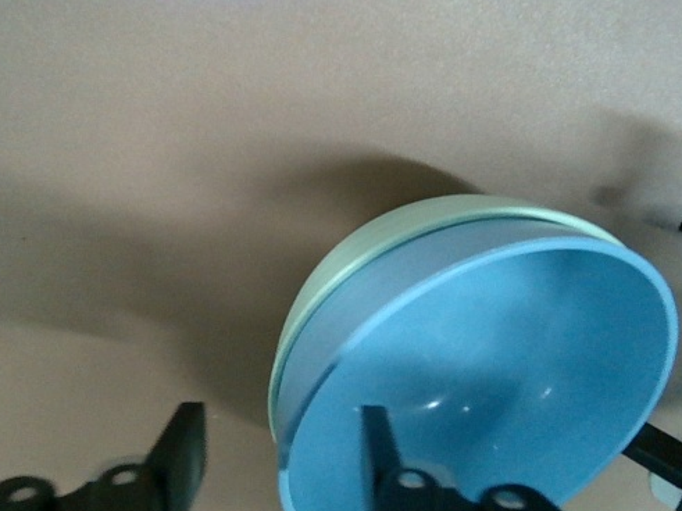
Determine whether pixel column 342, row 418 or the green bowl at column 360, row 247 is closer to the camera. The green bowl at column 360, row 247
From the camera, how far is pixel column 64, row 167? 17.8 cm
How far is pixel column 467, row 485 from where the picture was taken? 21.6 cm
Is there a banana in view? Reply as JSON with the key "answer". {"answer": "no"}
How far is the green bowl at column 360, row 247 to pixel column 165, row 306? 8.9 cm
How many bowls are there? There are two bowls.
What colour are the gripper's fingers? Black
